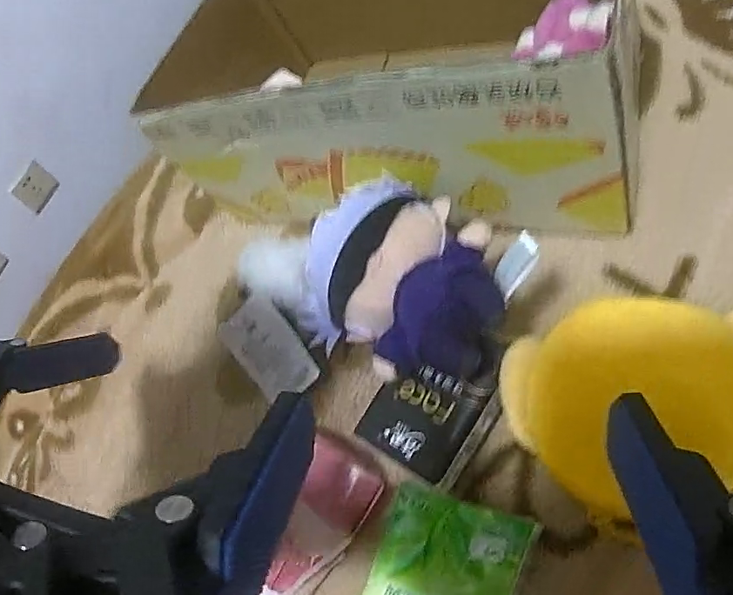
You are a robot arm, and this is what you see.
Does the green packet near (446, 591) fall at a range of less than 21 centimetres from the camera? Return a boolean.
True
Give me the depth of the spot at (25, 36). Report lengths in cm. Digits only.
84.3
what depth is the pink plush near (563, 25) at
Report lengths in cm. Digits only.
22.5
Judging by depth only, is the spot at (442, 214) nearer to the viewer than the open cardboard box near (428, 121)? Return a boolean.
False
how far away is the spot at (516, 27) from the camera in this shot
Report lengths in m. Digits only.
0.288
